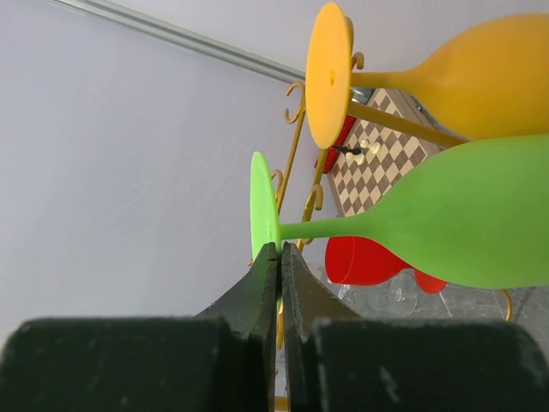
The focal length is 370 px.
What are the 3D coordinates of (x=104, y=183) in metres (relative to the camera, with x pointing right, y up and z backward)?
(-0.360, 0.048, -0.792)

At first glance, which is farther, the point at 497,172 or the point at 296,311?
the point at 497,172

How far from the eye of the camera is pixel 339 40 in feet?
0.56

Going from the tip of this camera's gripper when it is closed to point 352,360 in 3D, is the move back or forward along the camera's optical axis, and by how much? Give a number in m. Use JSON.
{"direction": "back", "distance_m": 0.118}

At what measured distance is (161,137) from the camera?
32.27 inches

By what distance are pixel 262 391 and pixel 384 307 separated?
648 millimetres

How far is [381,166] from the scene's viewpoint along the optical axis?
2.349ft

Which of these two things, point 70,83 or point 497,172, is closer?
point 497,172

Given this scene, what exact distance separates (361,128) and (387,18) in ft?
0.90

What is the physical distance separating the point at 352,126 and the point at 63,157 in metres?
0.63

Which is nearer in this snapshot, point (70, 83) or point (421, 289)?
point (421, 289)

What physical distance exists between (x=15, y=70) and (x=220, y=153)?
42.8cm

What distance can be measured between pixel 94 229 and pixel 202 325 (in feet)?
2.78

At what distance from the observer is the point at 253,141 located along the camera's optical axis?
0.88m

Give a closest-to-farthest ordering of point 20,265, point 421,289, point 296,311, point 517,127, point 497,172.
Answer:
point 296,311 → point 497,172 → point 517,127 → point 421,289 → point 20,265

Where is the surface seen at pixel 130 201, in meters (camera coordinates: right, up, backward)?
(-0.311, 0.010, -0.811)

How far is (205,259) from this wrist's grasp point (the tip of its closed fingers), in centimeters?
74.7

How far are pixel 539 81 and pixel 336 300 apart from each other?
6.00 inches

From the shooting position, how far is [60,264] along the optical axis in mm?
777

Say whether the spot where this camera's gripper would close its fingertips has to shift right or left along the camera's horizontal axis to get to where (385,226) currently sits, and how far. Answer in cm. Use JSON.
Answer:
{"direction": "right", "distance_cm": 4.9}

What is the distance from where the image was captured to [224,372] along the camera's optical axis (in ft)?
0.12

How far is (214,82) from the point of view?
84.5 cm

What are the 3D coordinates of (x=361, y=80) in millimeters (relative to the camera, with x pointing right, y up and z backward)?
(43, 62, -181)

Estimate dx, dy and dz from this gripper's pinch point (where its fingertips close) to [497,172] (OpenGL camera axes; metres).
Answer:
(0.093, 0.032, -0.006)

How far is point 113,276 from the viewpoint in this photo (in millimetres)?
811

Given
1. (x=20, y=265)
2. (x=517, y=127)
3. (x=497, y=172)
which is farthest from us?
(x=20, y=265)

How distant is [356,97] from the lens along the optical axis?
0.85 meters
